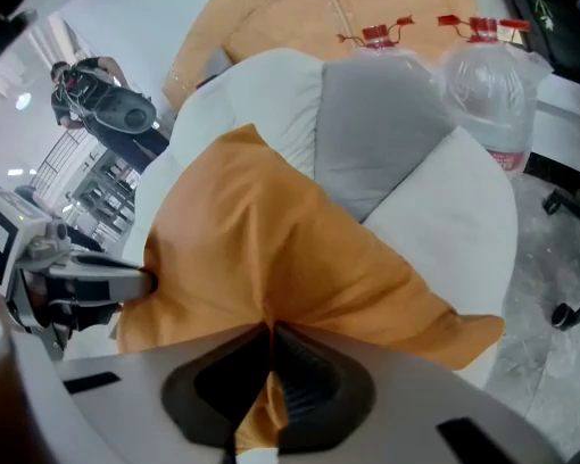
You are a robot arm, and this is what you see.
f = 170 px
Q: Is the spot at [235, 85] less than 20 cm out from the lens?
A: No.
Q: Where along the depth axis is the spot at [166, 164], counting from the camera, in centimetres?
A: 40.2 cm.
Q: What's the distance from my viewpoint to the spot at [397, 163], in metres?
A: 0.251 m.
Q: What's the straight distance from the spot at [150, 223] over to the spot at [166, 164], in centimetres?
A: 17.9 cm.
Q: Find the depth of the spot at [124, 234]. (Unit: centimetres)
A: 139.6 cm.
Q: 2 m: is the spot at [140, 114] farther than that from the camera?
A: No.
